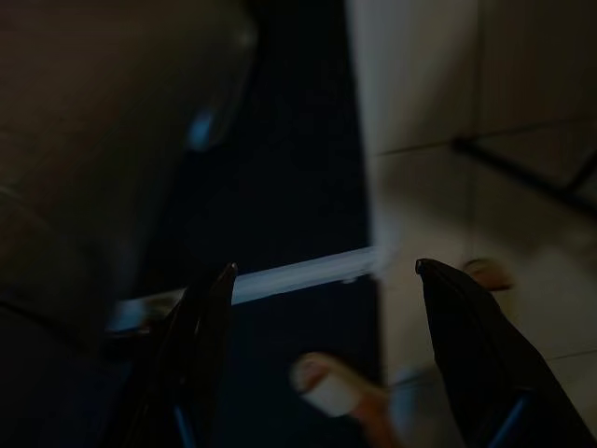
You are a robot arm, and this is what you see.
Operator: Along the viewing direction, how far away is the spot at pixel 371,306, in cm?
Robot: 88.3cm
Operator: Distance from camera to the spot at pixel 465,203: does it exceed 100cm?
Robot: No
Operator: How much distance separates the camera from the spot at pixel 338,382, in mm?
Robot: 928mm
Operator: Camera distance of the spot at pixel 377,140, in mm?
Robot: 750mm
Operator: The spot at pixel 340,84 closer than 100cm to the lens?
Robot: Yes
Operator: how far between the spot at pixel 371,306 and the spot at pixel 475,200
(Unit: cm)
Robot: 33.5cm
